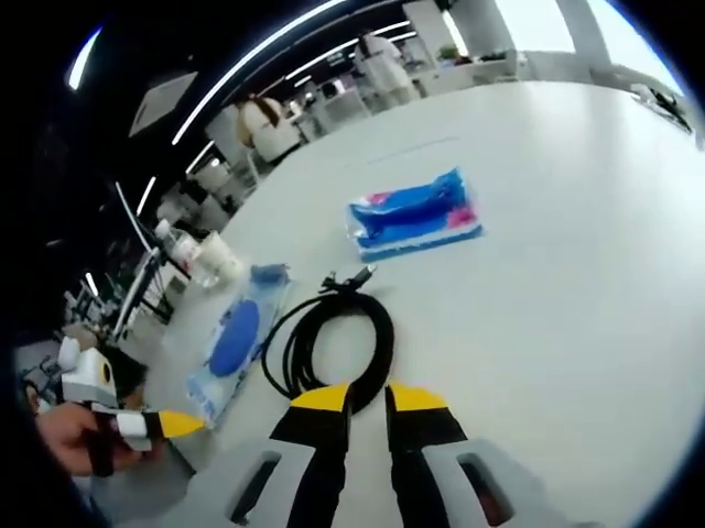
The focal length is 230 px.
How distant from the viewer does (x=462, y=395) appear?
4.67 inches

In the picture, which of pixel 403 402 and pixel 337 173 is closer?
pixel 403 402

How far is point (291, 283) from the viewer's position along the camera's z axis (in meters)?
0.276

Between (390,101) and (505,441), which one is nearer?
(505,441)

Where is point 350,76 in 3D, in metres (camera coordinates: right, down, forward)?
(-0.147, -2.542, 2.201)

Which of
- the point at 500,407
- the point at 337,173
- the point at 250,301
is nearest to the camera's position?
the point at 500,407

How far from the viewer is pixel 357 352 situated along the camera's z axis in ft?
0.572

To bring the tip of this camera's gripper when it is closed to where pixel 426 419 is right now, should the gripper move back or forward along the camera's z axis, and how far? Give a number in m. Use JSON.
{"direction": "back", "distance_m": 0.055}

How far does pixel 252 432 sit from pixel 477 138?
0.500 meters

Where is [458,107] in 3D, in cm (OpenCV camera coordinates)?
(26.0, -44.9, 47.0)

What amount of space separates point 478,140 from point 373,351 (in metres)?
0.360

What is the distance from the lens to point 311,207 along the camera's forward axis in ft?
1.316

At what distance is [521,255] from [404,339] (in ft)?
0.379

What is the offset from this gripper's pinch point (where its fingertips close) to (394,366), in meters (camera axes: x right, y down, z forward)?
(0.011, 0.010, 0.025)

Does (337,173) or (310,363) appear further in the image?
(337,173)

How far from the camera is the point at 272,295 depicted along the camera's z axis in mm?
260

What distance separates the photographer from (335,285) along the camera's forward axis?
210 mm

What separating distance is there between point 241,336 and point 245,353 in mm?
27

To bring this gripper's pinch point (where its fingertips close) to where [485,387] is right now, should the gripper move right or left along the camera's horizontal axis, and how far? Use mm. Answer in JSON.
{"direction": "right", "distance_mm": 63}

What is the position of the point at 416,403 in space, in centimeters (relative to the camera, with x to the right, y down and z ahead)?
(2.3, 5.4, 8.4)

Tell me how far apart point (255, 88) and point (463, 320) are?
13.724 ft

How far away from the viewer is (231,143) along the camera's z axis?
3.540 meters

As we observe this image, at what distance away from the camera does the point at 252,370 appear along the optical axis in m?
0.210

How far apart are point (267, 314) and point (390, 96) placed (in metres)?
2.703

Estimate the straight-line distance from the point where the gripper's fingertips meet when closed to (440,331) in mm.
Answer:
52

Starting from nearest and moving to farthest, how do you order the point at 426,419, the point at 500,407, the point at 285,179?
the point at 426,419 < the point at 500,407 < the point at 285,179

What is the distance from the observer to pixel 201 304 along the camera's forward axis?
397 mm
